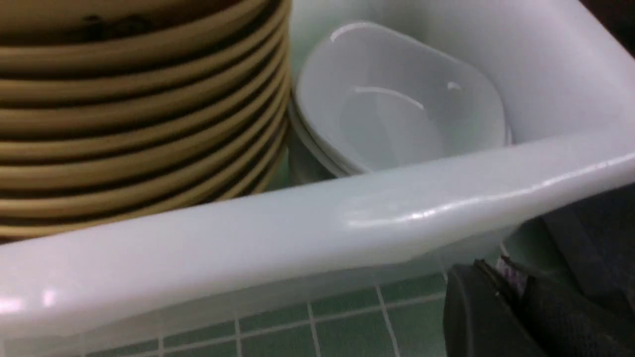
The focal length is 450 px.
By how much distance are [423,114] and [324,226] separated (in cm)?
16.3

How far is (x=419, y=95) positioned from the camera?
12.03 inches

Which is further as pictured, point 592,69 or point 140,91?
point 592,69

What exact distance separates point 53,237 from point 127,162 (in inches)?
1.48

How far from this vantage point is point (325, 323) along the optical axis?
0.289 m

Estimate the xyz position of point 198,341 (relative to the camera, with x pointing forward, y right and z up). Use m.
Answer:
(0.279, -0.075, -0.098)

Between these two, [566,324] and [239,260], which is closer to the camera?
[566,324]

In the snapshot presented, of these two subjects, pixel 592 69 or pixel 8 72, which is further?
pixel 592 69

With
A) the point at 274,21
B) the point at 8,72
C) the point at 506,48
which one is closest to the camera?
the point at 8,72

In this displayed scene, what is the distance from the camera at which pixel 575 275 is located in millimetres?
311

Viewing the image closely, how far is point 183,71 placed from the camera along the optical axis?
6.31 inches

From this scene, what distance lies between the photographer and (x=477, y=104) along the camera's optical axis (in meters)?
0.293

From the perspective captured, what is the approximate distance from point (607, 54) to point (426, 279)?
17.2 cm

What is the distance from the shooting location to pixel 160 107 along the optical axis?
16.5cm

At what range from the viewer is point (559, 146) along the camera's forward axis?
7.74 inches

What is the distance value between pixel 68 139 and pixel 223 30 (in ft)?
0.223

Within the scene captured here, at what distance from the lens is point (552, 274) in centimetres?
31.4

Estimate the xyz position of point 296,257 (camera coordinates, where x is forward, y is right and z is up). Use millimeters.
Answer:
(169, -8, -28)

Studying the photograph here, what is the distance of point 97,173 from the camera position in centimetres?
17.2

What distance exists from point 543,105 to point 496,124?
0.030 meters

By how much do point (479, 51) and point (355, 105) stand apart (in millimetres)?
102

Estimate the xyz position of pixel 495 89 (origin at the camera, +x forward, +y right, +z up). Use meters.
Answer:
(0.295, 0.116, 0.062)

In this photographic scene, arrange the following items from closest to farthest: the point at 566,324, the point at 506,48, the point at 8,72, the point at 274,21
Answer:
the point at 566,324 < the point at 8,72 < the point at 274,21 < the point at 506,48
